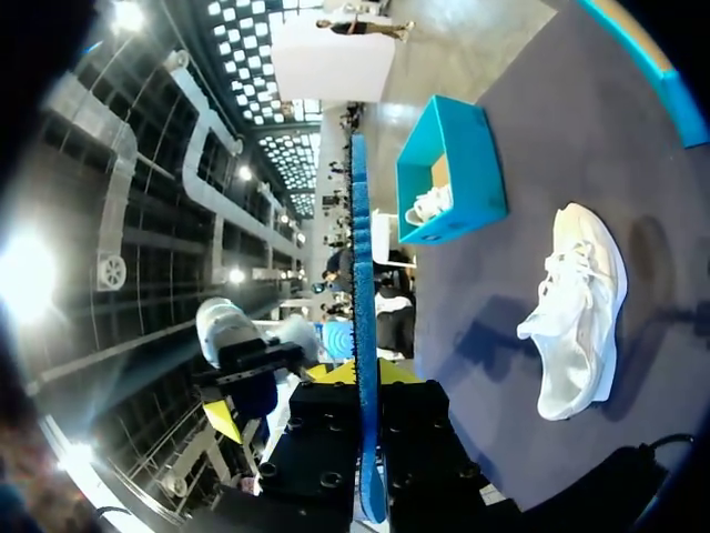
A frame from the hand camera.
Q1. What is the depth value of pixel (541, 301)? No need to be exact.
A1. 0.2m

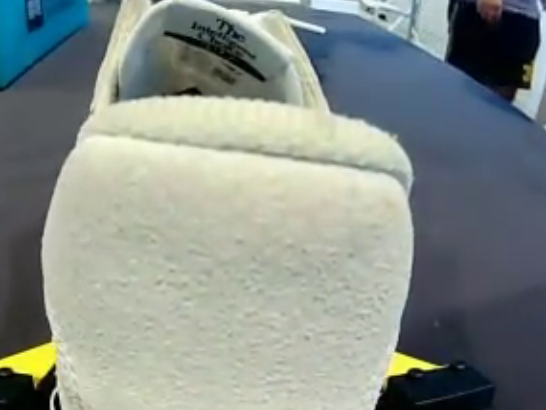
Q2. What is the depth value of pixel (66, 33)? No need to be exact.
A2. 0.5m

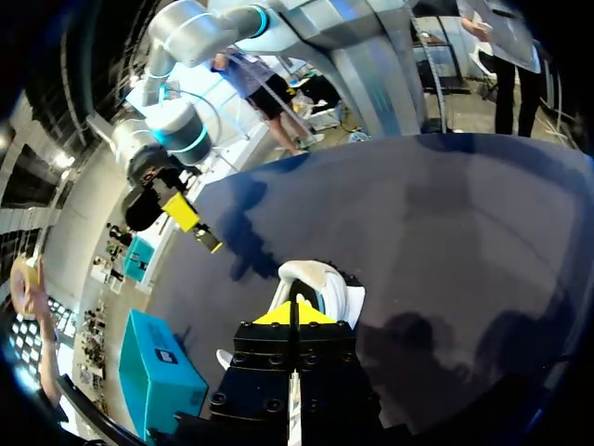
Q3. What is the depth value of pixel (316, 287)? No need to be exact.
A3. 0.2m

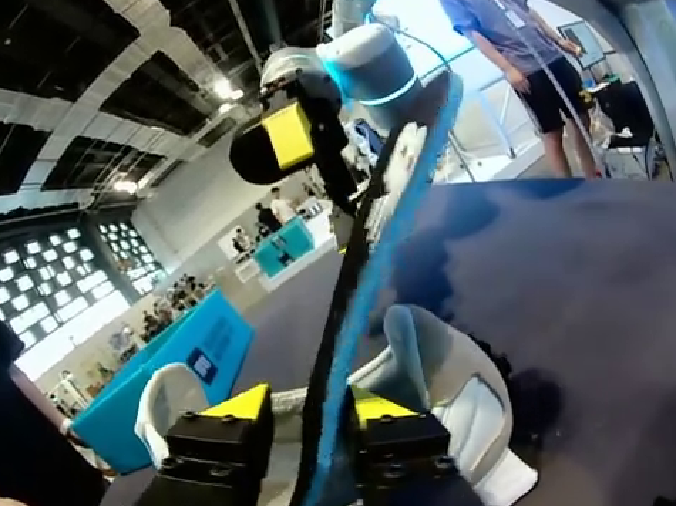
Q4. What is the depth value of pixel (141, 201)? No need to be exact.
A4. 7.7m

